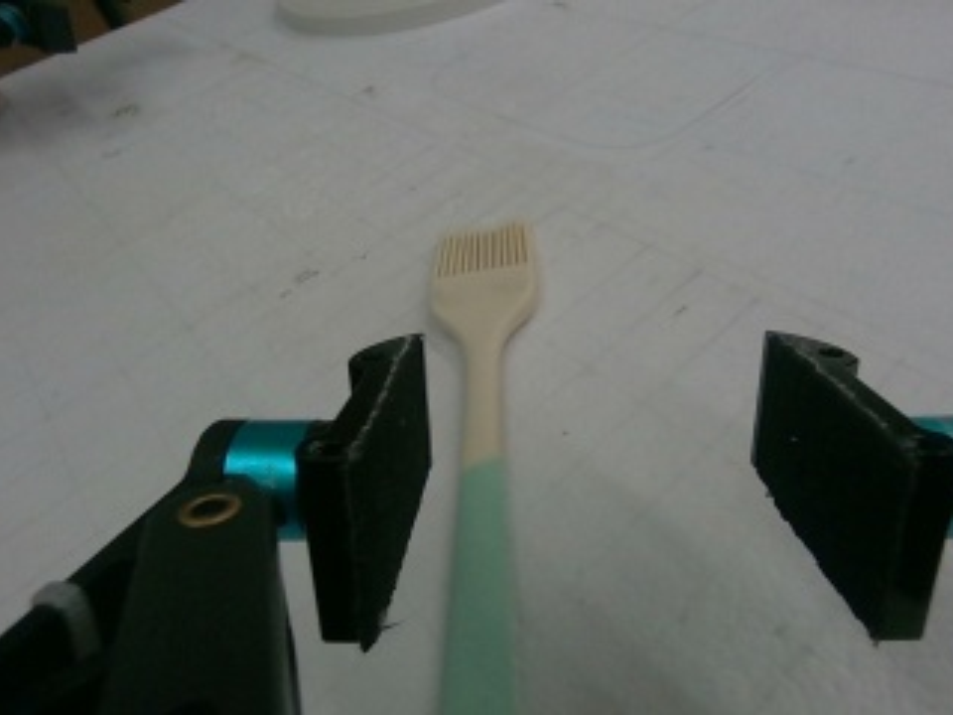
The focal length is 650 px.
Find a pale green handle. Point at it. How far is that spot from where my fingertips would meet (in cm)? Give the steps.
Where the fingertips would meet: at (577, 394), depth ≈ 11.2 cm
Pale green handle: at (469, 677), depth ≈ 12.2 cm
Forward = object depth − fingertip depth = 12.2 − 11.2 = 1.0 cm
Right of the fingertips ≈ -2.0 cm
Down from the fingertips ≈ 5.4 cm
Straight-line distance = √(forward² + right² + down²) = √(1.0² + (-2.0)² + 5.4²) = 5.8 cm
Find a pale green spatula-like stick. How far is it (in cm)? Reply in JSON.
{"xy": [486, 287], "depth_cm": 19.7}
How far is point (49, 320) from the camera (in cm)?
23.5
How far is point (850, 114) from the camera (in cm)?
23.2
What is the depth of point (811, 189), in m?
0.207
